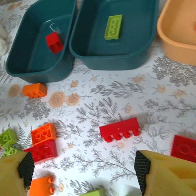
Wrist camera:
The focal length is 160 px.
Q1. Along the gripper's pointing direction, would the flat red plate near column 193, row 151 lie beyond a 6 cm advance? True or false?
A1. True

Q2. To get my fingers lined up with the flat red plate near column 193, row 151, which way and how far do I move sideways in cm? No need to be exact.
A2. Best guess: 15 cm right.

